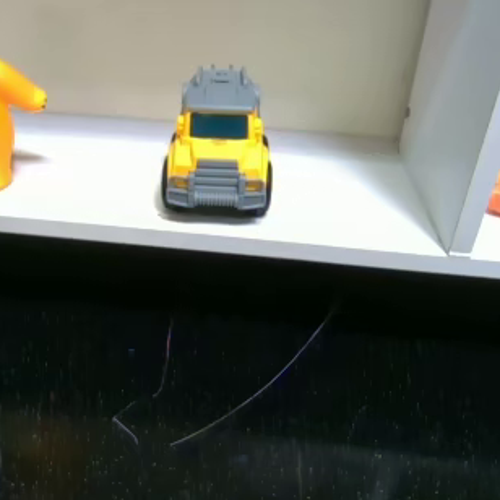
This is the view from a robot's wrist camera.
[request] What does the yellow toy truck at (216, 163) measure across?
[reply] I'd estimate 5.3 cm.
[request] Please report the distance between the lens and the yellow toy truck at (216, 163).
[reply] Approximately 28.6 cm.
